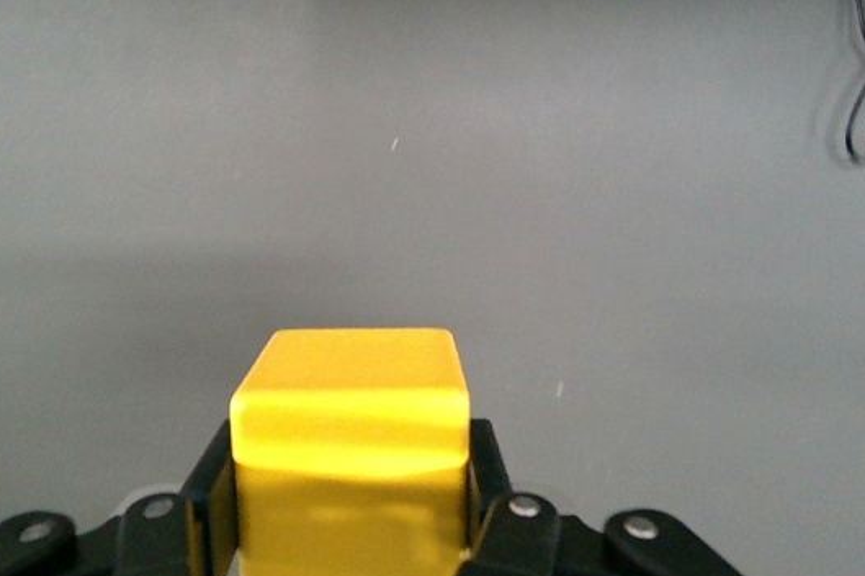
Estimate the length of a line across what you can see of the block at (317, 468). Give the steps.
Actual size ≈ 4.8 cm
Opposite edges: (234, 468), (468, 468)
Size in pixels = 468 - 234 = 234 px
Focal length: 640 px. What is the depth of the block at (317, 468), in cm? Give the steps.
Depth = focal length * actual size / size in pixels = 640 * 4.8 / 234 = 13.1 cm
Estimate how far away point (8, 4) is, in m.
0.464
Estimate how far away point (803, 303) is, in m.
0.485
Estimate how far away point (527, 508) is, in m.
0.113
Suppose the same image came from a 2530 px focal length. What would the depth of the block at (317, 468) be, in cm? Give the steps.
Depth = focal length * actual size / size in pixels = 2530 * 4.8 / 234 = 51.9 cm
